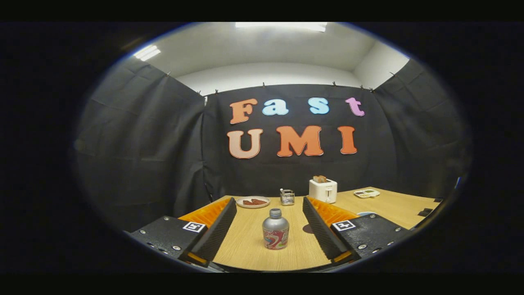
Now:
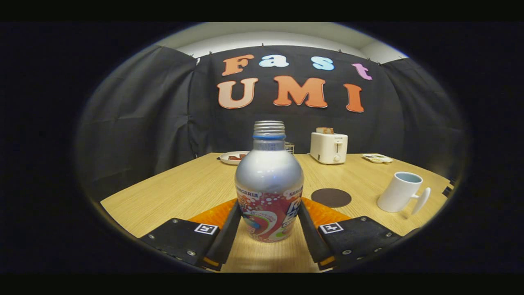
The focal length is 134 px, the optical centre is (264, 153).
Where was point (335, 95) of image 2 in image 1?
[330, 140]
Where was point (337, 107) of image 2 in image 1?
[332, 153]
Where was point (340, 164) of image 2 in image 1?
[331, 203]
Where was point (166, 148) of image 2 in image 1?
[184, 189]
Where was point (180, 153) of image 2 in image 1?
[196, 193]
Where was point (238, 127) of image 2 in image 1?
[248, 175]
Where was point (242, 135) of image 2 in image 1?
[251, 181]
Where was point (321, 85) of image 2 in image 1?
[318, 133]
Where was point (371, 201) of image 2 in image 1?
hidden
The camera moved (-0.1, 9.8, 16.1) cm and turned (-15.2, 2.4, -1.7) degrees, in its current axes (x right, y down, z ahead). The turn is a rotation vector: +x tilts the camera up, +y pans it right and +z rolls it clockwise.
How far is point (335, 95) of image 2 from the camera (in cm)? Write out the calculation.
Match in image 1: (330, 140)
Lens distortion: too large to triangulate
Estimated depth: about 66.6 cm
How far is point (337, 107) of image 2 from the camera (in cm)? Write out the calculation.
Match in image 1: (332, 153)
Lens distortion: too large to triangulate
Estimated depth: about 68.2 cm
